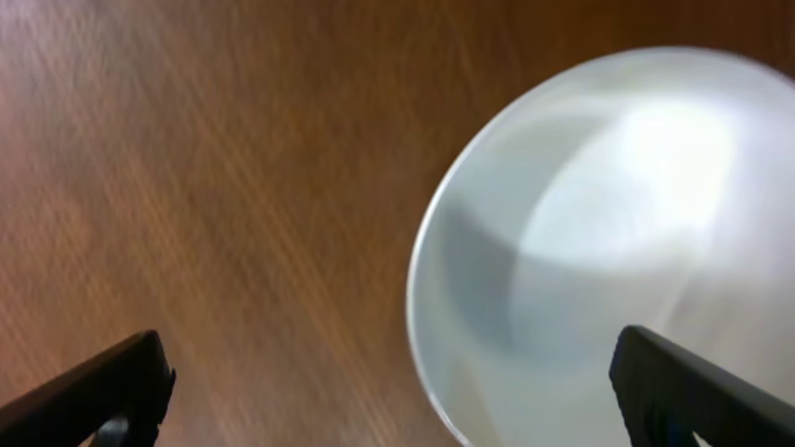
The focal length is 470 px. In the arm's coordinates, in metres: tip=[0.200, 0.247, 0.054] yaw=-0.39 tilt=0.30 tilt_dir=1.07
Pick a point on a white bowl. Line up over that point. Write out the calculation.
White bowl: at (643, 203)
Where the gripper would land: (386, 254)
Error right in the image ~ 0.089 m
Error up in the image ~ 0.018 m
Image right, in the arm's axes = (cos(yaw), sin(yaw)) = (cos(-0.39), sin(-0.39)) = (0.925, -0.380)
Image up, in the arm's axes = (-sin(yaw), cos(yaw)) = (0.380, 0.925)
Move = error right * image right + error up * image up = 0.089 * (0.925, -0.380) + 0.018 * (0.380, 0.925) = (0.089, -0.017) m
New position = tip + move = (0.200, 0.247) + (0.089, -0.017) = (0.289, 0.230) m
Distance to move = sqrt(0.089**2 + (-0.017)**2) = 0.091 m
Lined up to begin with (within 0.02 m)? 0.091 >= 0.02, so no
